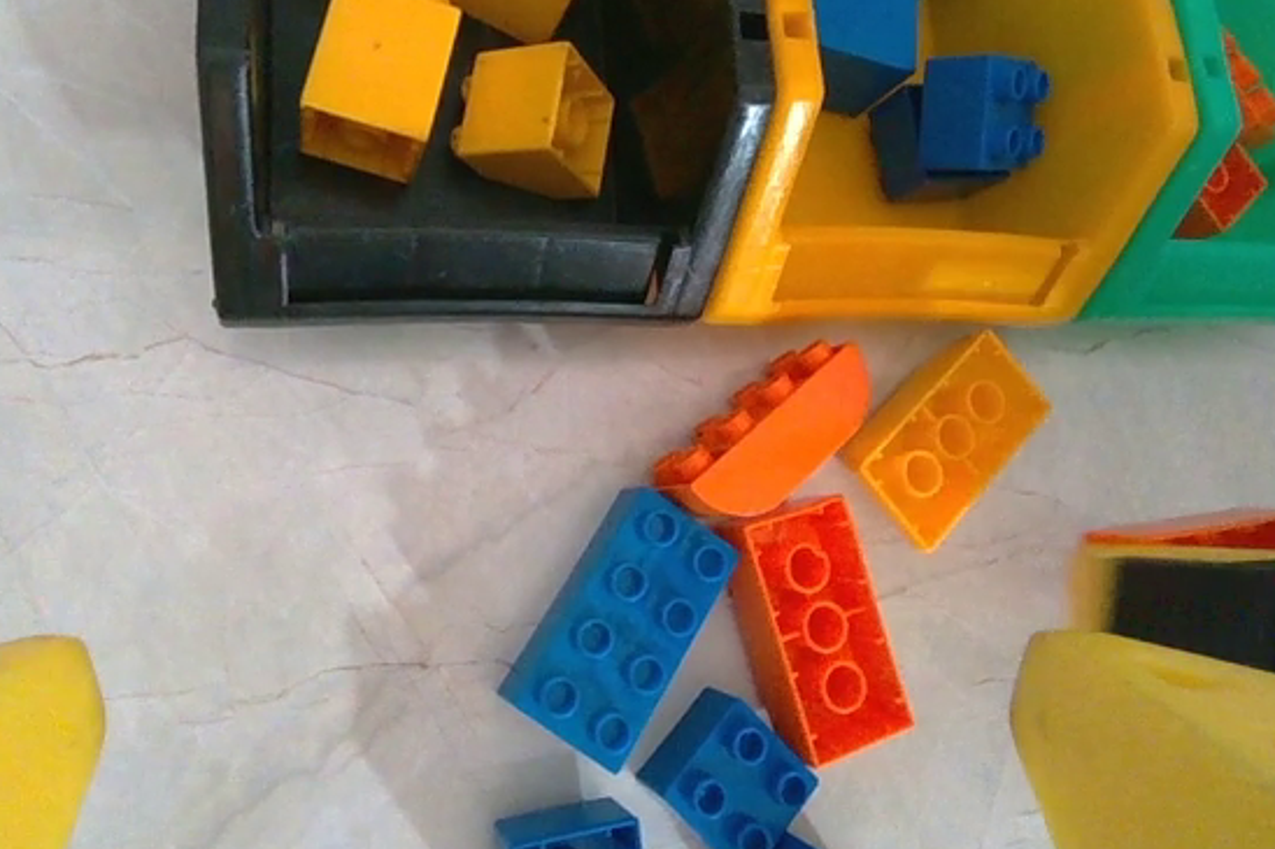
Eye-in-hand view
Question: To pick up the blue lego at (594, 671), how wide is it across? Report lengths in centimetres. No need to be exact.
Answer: 3 centimetres.

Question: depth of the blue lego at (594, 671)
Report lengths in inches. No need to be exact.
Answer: 9 inches.

